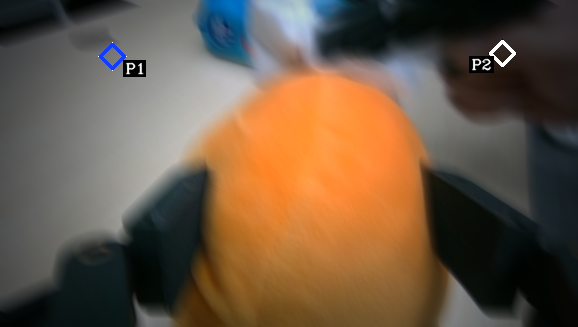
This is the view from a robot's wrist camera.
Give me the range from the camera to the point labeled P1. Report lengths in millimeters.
Estimated at 359 mm.

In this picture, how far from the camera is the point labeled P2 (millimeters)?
Roughly 138 mm.

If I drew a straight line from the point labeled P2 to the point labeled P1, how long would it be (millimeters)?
Around 394 mm.

